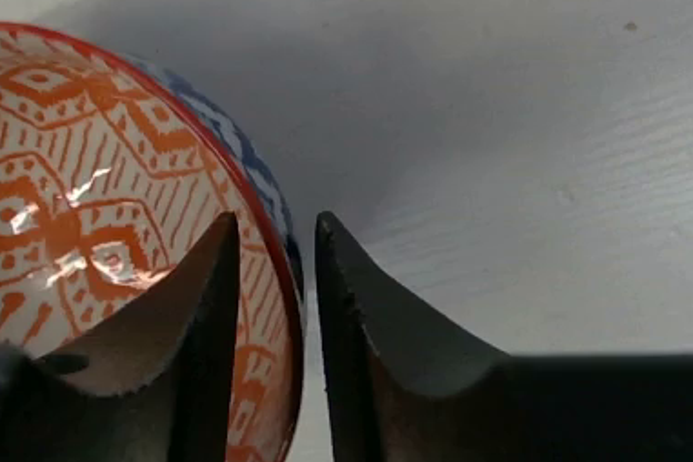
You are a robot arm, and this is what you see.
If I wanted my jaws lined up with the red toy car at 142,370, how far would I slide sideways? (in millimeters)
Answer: No red toy car in view.
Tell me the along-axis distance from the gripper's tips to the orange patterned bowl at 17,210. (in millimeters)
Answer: 19 mm.
